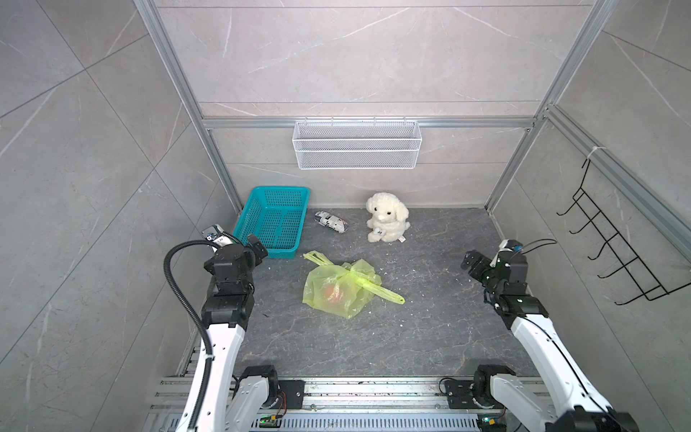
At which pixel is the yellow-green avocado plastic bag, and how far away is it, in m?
(339, 291), 0.794 m
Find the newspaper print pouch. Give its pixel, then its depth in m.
(333, 222), 1.125 m
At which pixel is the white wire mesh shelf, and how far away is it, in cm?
(315, 148), 90.1 cm
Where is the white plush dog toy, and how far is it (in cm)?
(389, 216), 96.9 cm
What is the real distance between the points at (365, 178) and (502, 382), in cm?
83.5
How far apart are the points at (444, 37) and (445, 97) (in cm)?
17.6
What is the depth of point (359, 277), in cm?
86.2
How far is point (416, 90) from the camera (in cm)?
86.2
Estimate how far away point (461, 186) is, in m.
1.178
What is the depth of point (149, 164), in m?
0.723
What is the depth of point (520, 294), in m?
0.612
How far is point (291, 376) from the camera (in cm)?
79.4
